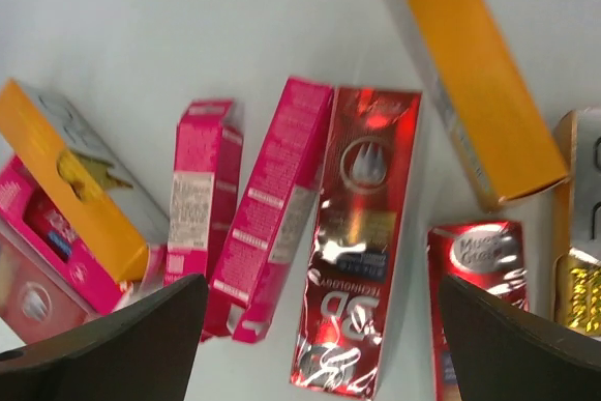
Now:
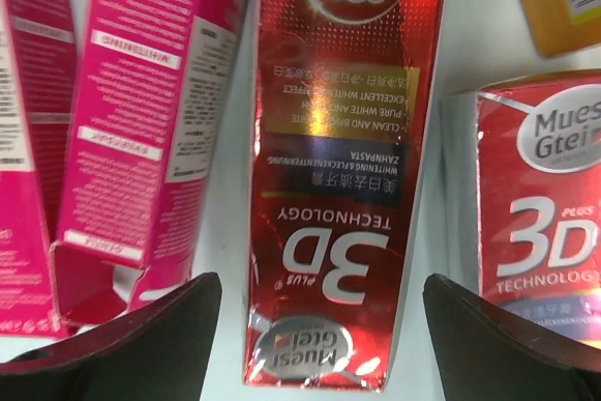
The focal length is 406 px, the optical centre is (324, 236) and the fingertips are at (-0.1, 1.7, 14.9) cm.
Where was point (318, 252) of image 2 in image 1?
[340, 306]
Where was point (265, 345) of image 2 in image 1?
[305, 359]
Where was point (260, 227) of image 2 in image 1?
[310, 288]
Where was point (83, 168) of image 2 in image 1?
[229, 251]
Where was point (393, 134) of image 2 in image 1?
[383, 245]
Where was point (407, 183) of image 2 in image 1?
[388, 271]
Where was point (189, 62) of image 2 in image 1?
[288, 204]
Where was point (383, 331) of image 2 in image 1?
[373, 360]
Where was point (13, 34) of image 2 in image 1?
[214, 188]
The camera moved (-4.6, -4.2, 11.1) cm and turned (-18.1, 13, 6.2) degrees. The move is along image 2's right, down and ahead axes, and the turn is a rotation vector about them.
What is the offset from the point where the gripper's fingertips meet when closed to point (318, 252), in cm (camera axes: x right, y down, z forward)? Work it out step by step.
Same point in image 1: (340, 306)
Lens distortion: small
Corrected for the turn = (340, 306) rotated by (18.1, -13, -6.2) degrees = (247, 179)
Shift in y = 179 - 252 = -73 px
Pixels from centre = 179 - 236 = -57 px
Depth = (focal length × move down - pixels from centre × move ahead) / shift = (406 × (-4.2) - (-57) × 11.1) / (-73) = (-1705.2 - (-632.7)) / (-73) = -1072.5 / (-73) = 14.7 cm
Right of the camera = (x - centre x) × depth / focal length = (318 - 324) × 14.7 / 406 = -0.2 cm
Down from the camera = (y - centre y) × depth / focal length = (252 - 236) × 14.7 / 406 = 0.6 cm
From the fingertips = (right, down, depth) - fingertips = (-0.2, 0.6, 14.7) - (-0.1, 1.7, 14.9) = (-0.1, -1.1, -0.2) cm
Is that point where the fingertips would close? maybe
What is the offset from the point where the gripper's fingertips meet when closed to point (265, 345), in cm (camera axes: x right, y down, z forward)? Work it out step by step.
Same point in image 1: (305, 359)
Lens distortion: small
Corrected for the turn = (305, 359) rotated by (18.1, -13, -6.2) degrees = (219, 235)
Shift in y = 235 - 345 = -110 px
Pixels from centre = 235 - 236 = -1 px
Depth = (focal length × move down - pixels from centre × move ahead) / shift = (406 × (-4.2) - (-1) × 11.1) / (-110) = (-1705.2 - (-11.1)) / (-110) = -1694.1 / (-110) = 15.4 cm
Right of the camera = (x - centre x) × depth / focal length = (265 - 324) × 15.4 / 406 = -2.2 cm
Down from the camera = (y - centre y) × depth / focal length = (345 - 236) × 15.4 / 406 = 4.1 cm
From the fingertips = (right, down, depth) - fingertips = (-2.2, 4.1, 15.4) - (-0.1, 1.7, 14.9) = (-2.1, 2.4, 0.5) cm
Is that point where the fingertips would close? no
